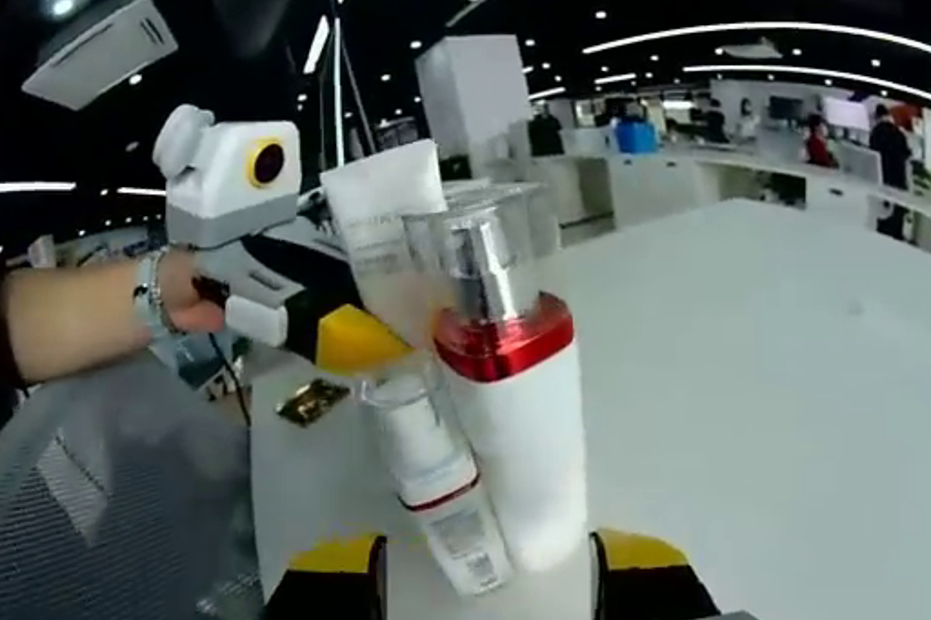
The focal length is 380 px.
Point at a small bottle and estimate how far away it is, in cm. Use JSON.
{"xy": [431, 462], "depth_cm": 11.1}
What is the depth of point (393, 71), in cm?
374.2
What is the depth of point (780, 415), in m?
0.208
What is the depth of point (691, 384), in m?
0.258
